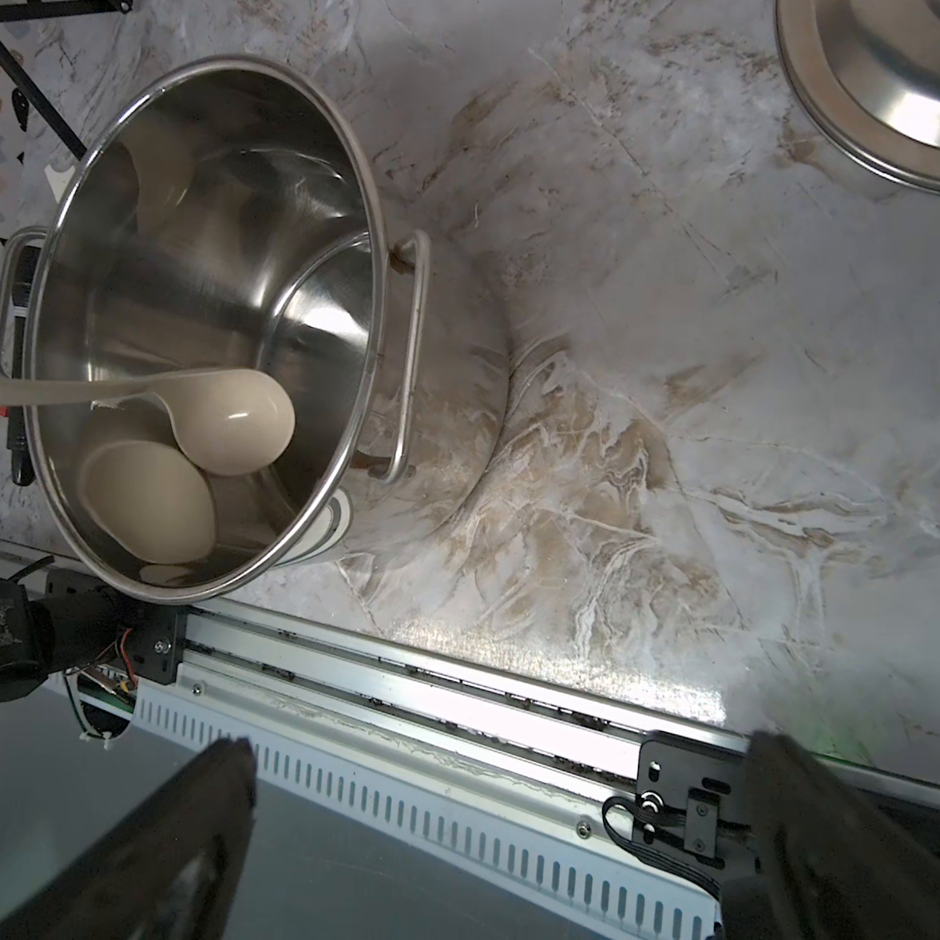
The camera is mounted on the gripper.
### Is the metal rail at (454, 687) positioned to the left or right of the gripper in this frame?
Left.

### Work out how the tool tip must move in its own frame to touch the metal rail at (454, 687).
Left 1.5 in; down 8.8 in; forward 8.5 in.

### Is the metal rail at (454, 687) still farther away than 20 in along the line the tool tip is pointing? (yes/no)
No.

